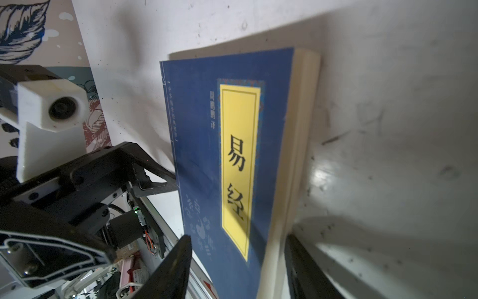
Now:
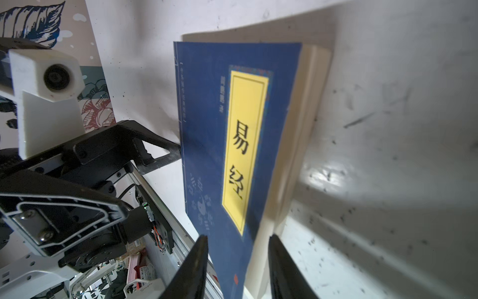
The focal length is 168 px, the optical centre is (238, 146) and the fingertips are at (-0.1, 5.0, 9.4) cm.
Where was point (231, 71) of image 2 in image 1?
[220, 85]
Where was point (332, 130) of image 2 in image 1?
[312, 146]
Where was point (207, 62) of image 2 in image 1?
[194, 78]
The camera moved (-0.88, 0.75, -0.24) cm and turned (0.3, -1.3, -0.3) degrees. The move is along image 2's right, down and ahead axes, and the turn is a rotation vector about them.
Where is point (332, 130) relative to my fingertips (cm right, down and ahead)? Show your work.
Match in image 1: (312, 146)
Lens distortion: small
With the camera's turn undone = (312, 146) rotated by (-0.3, 1.3, 0.3) degrees = (317, 147)
Shift in y = 147 − 130 = 17 px
Pixels from centre = 147 − 146 = 1 px
Depth = (focal length × move down − pixels from centre × move ahead) / shift = (168 × 0.75 − 1 × (-0.24)) / 17 = (126 − (-0.24)) / 17 = 126.24 / 17 = 7.4 cm
Right of the camera = (x − centre x) × depth / focal length = (332 − 238) × 7.4 / 168 = 4.1 cm
Down from the camera = (y − centre y) × depth / focal length = (130 − 146) × 7.4 / 168 = -0.7 cm
Offset = (right, down, depth) − fingertips = (4.1, -0.7, 7.4) − (-0.1, 5.0, 9.4) = (4.2, -5.7, -2.0) cm
If I closed now, would that point be between the fingertips? no
